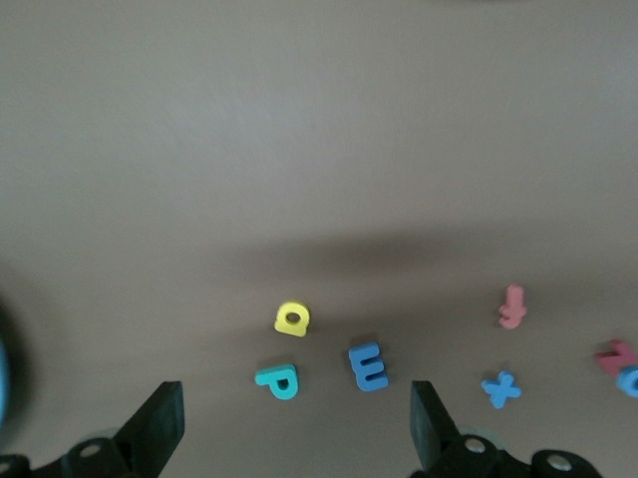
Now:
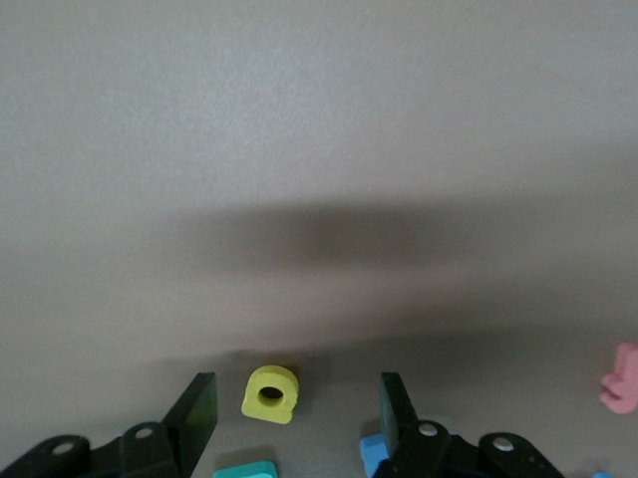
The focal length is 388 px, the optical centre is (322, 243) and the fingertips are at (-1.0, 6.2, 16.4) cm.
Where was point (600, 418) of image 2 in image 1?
[500, 334]
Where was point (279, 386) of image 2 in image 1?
[298, 312]
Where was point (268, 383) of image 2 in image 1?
[291, 310]
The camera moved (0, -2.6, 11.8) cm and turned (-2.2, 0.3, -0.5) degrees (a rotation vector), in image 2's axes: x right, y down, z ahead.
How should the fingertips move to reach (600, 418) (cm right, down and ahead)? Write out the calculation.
In image 1: (500, 334)
Lens distortion: small
With the camera's turn undone = (500, 334) rotated by (2.2, -0.3, 0.5) degrees = (495, 320)
Parallax in x = 495 - 600 = -105 px
Pixels from centre = 495 - 322 = 173 px
Depth = (focal length * move right - pixels from centre * move ahead) / parallax = (388 * 0 - 173 * 11.8) / (-105) = (0 - 2041.4) / (-105) = -2041.4 / (-105) = 19.4 cm
Right of the camera ≈ 14.1 cm
Down from the camera ≈ 8.9 cm
Offset = (right, down, depth) - fingertips = (14.1, 8.9, 19.4) - (-1.0, 6.2, 16.4) = (15.1, 2.7, 3.0) cm
Would the fingertips close on that exact spot? no
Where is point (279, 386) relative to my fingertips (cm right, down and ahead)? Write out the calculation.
In image 1: (298, 312)
Lens distortion: small
With the camera's turn undone = (298, 312) rotated by (2.2, -0.3, 0.5) degrees = (296, 297)
Parallax in y = 297 - 386 = -89 px
Pixels from centre = 297 - 243 = 54 px
Depth = (focal length * move down - pixels from centre * move ahead) / parallax = (388 * (-2.6) - 54 * 11.8) / (-89) = (-1008.8 - 637.2) / (-89) = -1646 / (-89) = 18.5 cm
Right of the camera = (x - centre x) * depth / focal length = (279 - 322) * 18.5 / 388 = -2.1 cm
Down from the camera = (y - centre y) * depth / focal length = (386 - 243) * 18.5 / 388 = 6.8 cm
Offset = (right, down, depth) - fingertips = (-2.1, 6.8, 18.5) - (-1.0, 6.2, 16.4) = (-1.1, 0.6, 2.1) cm
Would the fingertips close on that exact spot? no
